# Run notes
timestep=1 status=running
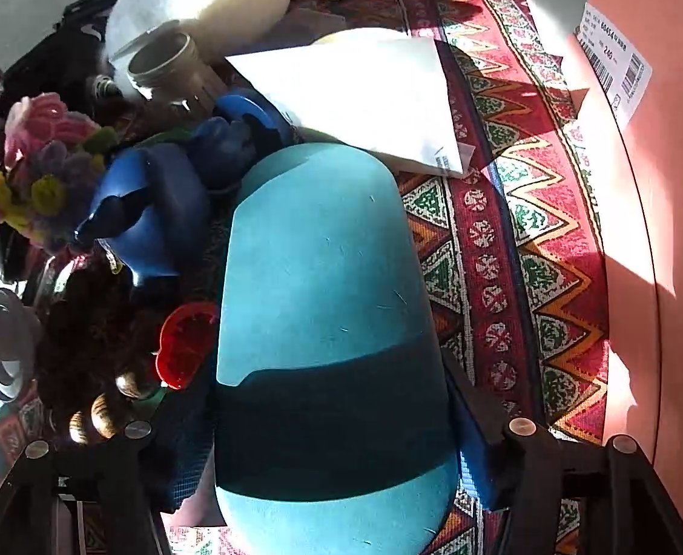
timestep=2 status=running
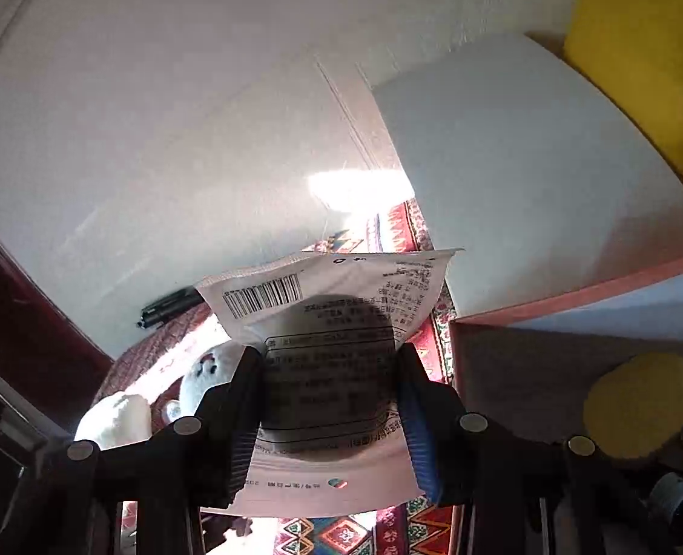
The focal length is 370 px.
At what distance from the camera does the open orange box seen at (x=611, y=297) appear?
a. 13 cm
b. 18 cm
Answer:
b
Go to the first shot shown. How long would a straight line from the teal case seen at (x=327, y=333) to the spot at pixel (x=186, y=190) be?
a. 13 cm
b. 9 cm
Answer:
b
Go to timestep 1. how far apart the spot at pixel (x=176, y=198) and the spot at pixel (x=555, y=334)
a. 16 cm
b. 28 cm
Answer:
a
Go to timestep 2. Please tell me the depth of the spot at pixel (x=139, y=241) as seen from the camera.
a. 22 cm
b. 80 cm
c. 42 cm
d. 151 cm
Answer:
b
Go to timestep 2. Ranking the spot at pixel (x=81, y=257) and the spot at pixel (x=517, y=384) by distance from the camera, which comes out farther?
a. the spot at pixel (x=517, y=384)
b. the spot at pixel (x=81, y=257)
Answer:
b
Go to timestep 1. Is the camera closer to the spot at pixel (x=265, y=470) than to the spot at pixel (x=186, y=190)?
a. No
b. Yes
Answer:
b
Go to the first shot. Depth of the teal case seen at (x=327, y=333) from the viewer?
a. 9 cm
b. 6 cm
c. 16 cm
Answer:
a
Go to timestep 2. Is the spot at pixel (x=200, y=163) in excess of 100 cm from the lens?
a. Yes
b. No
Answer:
b
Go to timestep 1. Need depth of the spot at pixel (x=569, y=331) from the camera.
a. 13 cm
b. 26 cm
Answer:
a
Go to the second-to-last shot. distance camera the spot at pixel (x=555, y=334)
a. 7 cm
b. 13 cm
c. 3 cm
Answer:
b
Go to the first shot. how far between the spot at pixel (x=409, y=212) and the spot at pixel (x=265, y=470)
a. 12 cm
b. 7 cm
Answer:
a
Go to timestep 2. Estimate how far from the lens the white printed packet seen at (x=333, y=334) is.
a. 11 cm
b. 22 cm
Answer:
a
